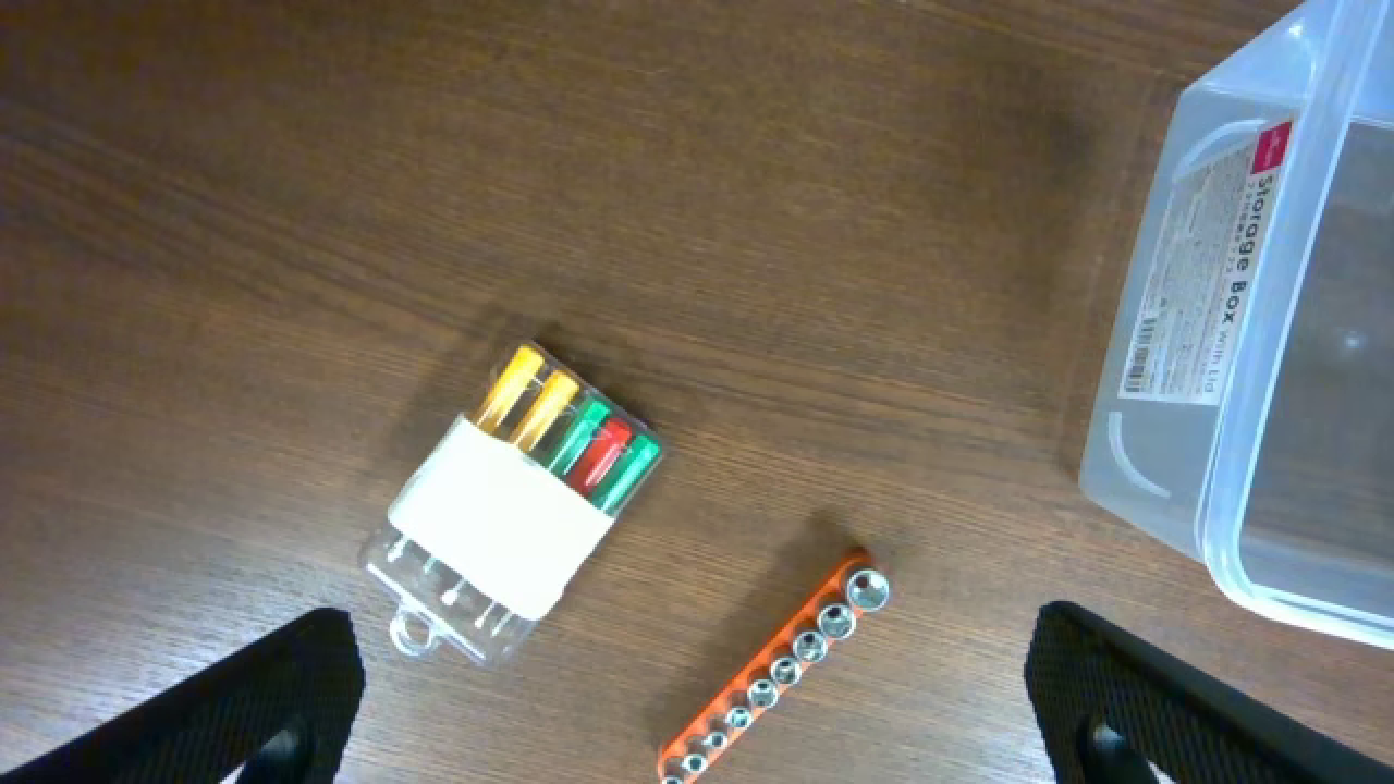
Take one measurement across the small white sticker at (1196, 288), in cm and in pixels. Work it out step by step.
Real size ≈ 8.0 cm
Endpoints: (1167, 400), (1234, 148)
Apparent size = √((1234 - 1167)² + (400 - 148)²) = 261 px
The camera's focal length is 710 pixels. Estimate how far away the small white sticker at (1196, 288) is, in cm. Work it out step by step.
Distance from the camera = focal length · real size / apparent size = 710 · 8.0 / 261 = 21.8 cm
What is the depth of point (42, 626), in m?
0.302
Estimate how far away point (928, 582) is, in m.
0.279
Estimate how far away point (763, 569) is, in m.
0.282
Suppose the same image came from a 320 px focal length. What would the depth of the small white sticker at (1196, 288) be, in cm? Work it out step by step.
Distance from the camera = focal length · real size / apparent size = 320 · 8.0 / 261 = 9.8 cm
